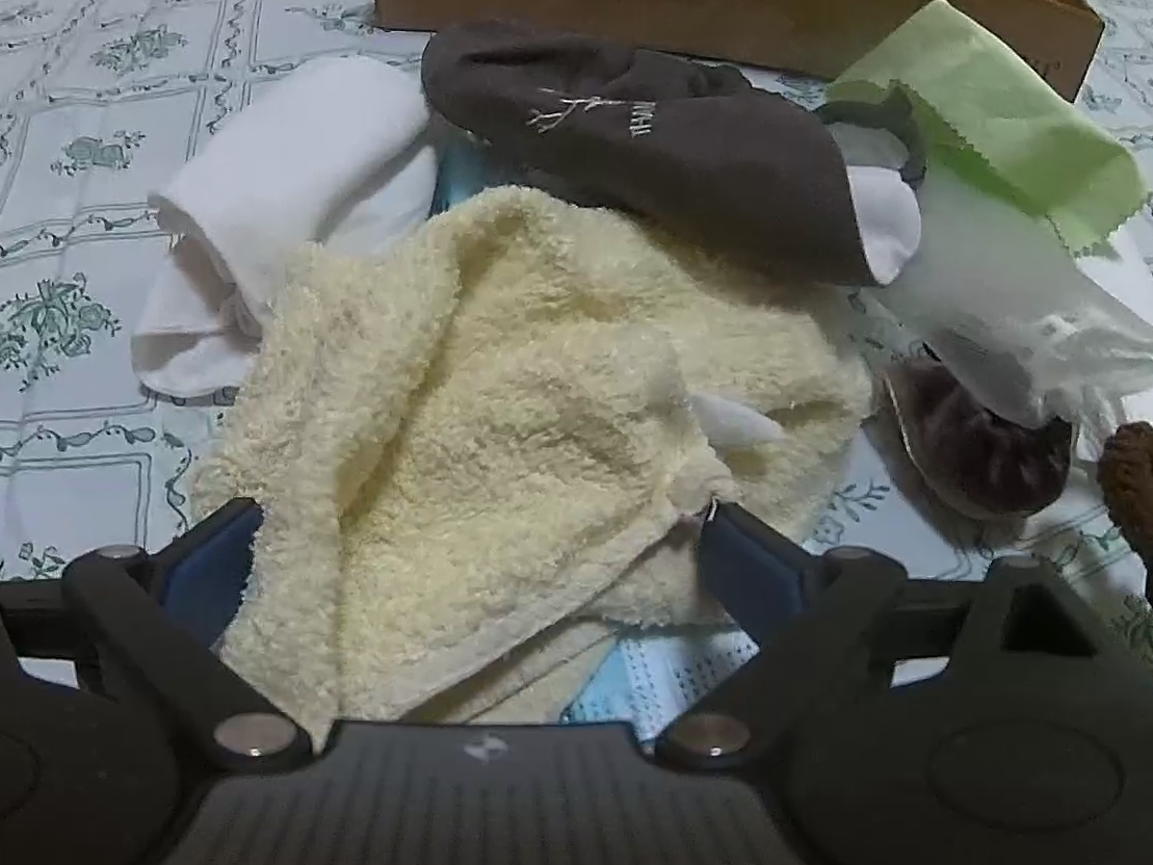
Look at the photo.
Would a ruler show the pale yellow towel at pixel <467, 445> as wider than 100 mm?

No

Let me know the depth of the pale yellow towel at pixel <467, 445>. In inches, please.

5.8

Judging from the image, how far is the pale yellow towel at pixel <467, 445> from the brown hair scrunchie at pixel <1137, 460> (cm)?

15.5

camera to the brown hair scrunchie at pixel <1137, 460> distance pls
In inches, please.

5.1

